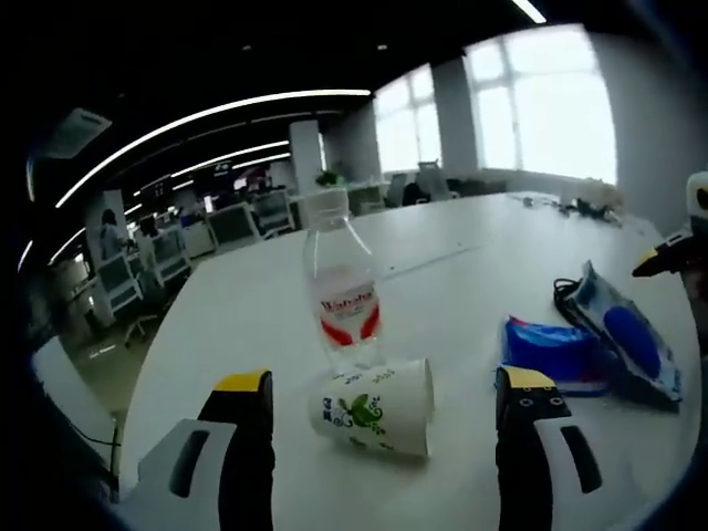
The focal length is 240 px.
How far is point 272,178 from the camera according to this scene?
5220 millimetres

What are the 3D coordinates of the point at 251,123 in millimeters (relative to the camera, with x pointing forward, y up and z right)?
(3719, 3207, -2726)

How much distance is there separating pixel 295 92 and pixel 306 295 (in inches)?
156.50

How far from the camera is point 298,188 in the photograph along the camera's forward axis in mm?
4965

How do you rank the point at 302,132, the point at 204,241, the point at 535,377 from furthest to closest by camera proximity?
the point at 302,132 > the point at 204,241 > the point at 535,377

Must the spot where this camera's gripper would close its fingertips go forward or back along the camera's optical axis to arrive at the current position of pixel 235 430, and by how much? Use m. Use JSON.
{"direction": "back", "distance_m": 0.069}

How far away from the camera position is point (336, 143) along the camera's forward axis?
18.313 ft

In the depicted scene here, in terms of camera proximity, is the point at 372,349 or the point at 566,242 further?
the point at 566,242

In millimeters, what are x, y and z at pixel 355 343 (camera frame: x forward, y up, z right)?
(175, -54, -18)

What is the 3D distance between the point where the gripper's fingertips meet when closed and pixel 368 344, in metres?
0.058

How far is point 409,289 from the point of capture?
0.374m

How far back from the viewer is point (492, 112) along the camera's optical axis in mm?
2048

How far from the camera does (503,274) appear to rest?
1.244ft

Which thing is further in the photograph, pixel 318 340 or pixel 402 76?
pixel 402 76

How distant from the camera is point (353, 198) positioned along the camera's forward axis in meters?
3.455

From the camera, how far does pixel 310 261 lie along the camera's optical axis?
156 mm

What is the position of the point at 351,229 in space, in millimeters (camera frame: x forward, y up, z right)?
(163, 31, -20)

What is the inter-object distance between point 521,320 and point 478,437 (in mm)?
175

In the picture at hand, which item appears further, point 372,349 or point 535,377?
point 372,349

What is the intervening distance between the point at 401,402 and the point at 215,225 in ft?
6.773

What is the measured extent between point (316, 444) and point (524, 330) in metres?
0.222

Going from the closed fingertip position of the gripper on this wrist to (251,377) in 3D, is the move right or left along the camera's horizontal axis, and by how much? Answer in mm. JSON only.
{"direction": "left", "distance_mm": 59}

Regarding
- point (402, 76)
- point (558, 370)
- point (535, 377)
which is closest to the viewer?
point (535, 377)

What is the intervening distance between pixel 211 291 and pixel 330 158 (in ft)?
19.540

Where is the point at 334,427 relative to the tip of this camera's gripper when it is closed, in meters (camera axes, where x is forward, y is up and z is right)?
(0.005, -0.052, -0.027)

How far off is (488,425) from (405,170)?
4124 millimetres

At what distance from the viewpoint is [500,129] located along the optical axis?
2.080 m
